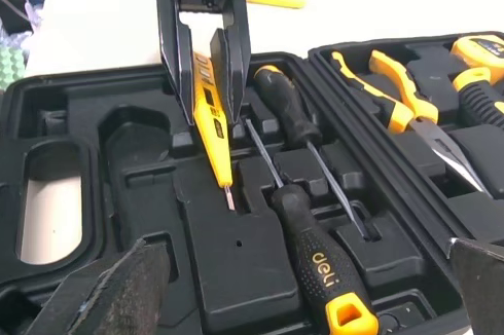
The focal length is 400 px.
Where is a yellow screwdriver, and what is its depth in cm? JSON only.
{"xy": [209, 114], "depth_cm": 22.5}
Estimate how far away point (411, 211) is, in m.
0.19
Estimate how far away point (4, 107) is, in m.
0.23
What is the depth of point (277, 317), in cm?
16.3
